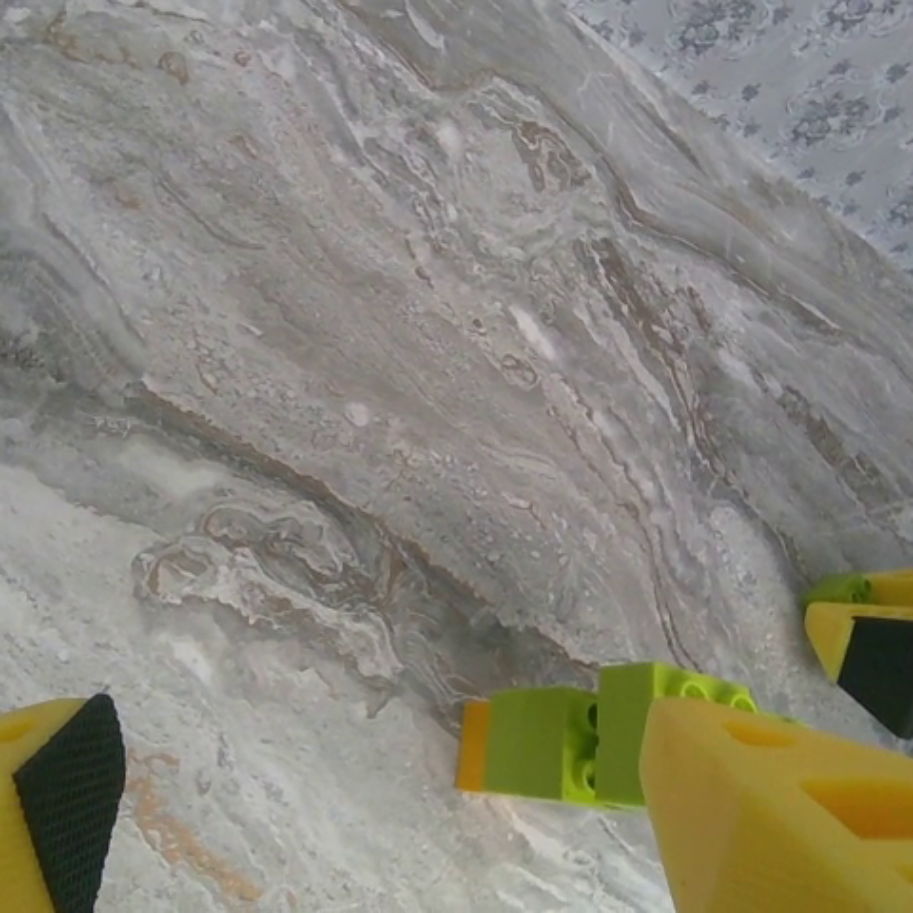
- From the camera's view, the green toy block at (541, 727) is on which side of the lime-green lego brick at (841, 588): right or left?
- left
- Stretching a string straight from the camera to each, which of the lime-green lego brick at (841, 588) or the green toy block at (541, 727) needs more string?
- the lime-green lego brick
